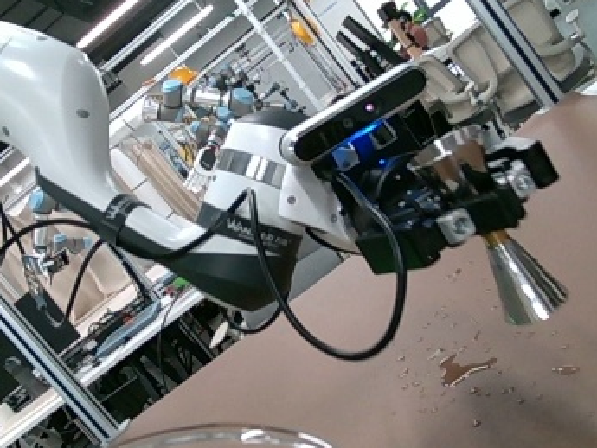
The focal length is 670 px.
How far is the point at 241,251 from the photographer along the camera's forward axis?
1.610ft

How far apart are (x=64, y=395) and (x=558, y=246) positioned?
107.5 cm

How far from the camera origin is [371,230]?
0.437 metres

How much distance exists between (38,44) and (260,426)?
0.603m

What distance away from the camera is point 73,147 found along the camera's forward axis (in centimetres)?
50.2

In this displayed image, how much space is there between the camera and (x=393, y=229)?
1.360ft

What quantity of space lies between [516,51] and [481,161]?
1.007m

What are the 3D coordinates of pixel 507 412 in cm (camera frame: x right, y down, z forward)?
(18.0, 16.3, 57.9)

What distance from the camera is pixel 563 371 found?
0.579m

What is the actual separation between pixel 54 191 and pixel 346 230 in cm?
22.7

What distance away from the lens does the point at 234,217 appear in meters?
0.485

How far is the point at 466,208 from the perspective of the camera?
39.8 cm

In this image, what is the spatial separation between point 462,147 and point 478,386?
13.00 inches

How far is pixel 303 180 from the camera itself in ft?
1.470

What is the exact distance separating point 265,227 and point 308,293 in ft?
2.996

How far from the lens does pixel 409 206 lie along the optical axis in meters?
0.421

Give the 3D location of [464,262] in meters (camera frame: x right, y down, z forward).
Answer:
(0.230, 0.053, 0.937)

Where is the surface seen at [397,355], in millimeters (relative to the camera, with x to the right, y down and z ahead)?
(121, 162, 829)
